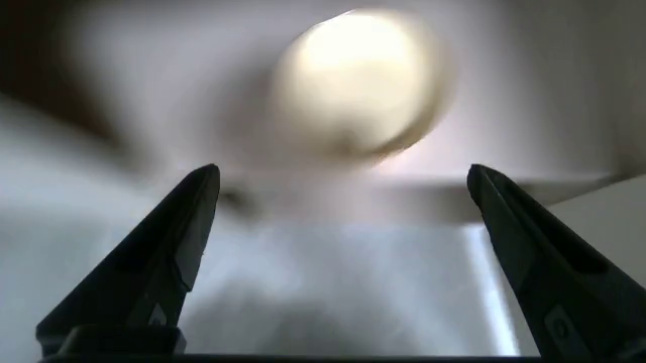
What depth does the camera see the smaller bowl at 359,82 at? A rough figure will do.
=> The smaller bowl at 359,82 sits about 31 cm away.
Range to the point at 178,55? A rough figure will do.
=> Roughly 36 cm.
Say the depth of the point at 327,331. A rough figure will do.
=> It's 65 cm away.
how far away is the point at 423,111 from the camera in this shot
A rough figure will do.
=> Depth: 29 cm.
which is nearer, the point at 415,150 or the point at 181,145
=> Pretty sure it's the point at 415,150.
